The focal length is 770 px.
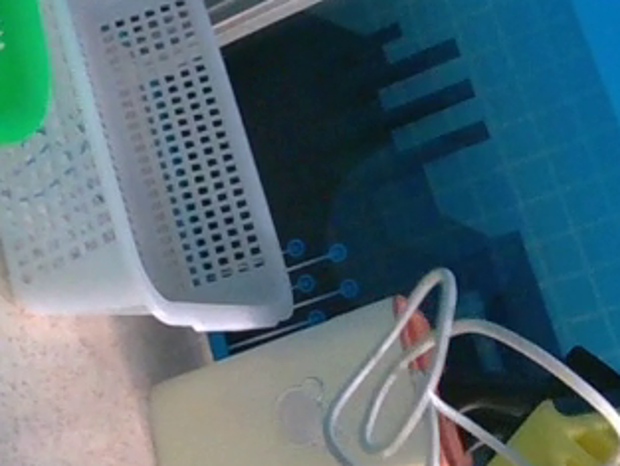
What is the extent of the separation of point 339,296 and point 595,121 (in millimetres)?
281

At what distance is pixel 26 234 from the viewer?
44.6 centimetres

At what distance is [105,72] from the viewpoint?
672 millimetres

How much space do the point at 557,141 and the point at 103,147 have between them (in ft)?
1.474

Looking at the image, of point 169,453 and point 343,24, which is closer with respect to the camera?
point 169,453

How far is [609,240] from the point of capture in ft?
2.244

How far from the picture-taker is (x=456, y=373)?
56.5 centimetres

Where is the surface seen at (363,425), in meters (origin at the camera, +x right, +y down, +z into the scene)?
(0.035, 0.125, 0.498)

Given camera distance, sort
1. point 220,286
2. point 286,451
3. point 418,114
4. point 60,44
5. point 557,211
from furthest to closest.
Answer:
point 418,114, point 557,211, point 220,286, point 286,451, point 60,44

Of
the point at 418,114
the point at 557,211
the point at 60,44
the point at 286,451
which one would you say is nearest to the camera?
the point at 60,44

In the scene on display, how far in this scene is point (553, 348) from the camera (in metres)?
0.686

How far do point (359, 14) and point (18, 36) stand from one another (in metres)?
0.450

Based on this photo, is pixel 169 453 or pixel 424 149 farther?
pixel 424 149

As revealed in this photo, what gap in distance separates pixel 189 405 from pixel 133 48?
0.320m

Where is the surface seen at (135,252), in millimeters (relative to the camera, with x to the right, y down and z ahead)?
(-91, 11, 399)

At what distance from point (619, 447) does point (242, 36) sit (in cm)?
71.0

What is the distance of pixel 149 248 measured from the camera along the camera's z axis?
63.4cm

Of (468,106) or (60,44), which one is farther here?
(468,106)

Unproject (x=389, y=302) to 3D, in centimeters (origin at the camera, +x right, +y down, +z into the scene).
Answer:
(5.4, 4.8, 53.0)

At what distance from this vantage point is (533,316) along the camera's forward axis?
69.4 centimetres

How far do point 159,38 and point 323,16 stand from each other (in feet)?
0.625

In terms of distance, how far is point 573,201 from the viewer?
69.7cm

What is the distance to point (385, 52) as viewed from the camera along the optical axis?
76.9cm
